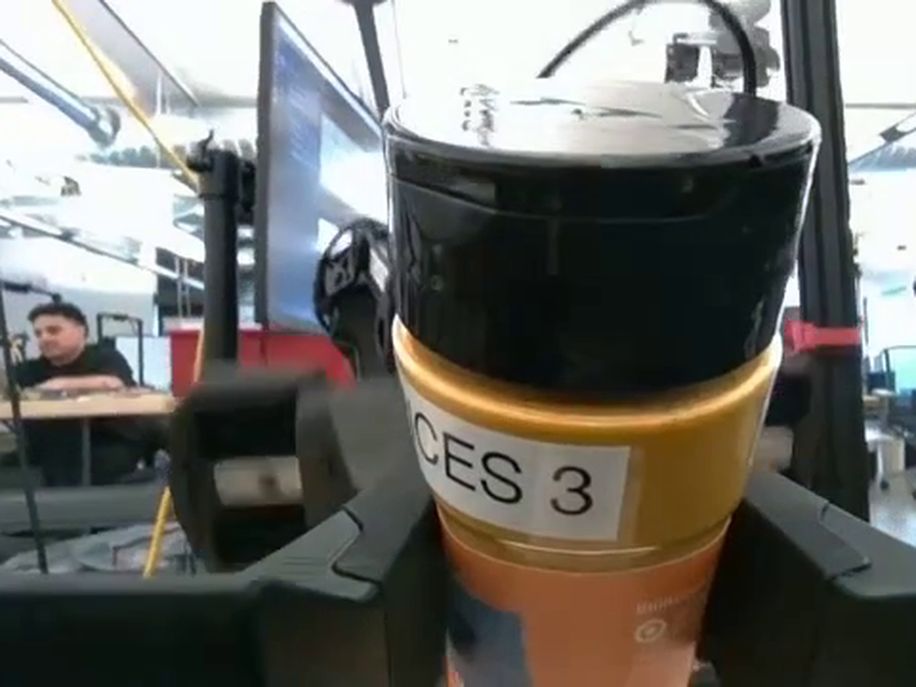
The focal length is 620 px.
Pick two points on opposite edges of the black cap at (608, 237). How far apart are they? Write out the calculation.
Physical size ~ 3.7 cm
Endpoints: (394, 231), (797, 243)
Size in pixels = sqrt((797 - 394)**2 + (243 - 231)**2) = 403 px
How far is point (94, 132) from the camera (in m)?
4.344
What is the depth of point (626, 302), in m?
0.051
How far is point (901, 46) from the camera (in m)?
3.809
